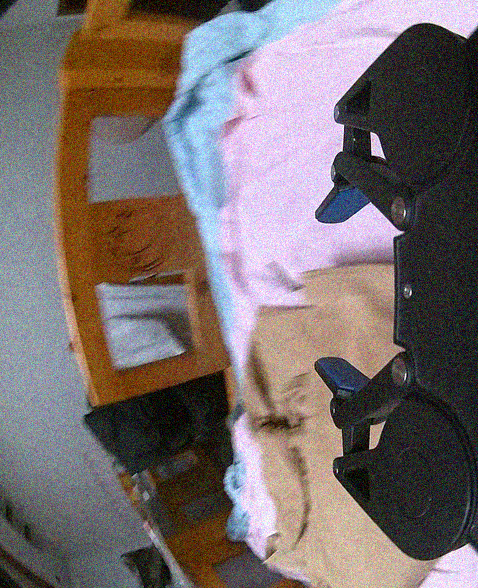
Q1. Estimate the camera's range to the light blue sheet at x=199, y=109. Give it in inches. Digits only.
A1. 13.6

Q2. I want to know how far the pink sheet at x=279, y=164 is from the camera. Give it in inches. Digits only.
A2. 11.1

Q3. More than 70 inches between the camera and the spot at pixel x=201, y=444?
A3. no

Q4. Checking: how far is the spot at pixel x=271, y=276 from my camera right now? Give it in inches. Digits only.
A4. 12.8

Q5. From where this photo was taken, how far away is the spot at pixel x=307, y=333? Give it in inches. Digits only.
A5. 11.0

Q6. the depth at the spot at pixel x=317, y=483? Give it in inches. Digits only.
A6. 10.3

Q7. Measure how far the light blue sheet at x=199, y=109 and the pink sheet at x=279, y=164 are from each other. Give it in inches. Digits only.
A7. 7.3

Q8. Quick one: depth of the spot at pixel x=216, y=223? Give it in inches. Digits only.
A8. 14.9

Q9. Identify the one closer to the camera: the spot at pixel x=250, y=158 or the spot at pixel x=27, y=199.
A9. spot at pixel x=250, y=158

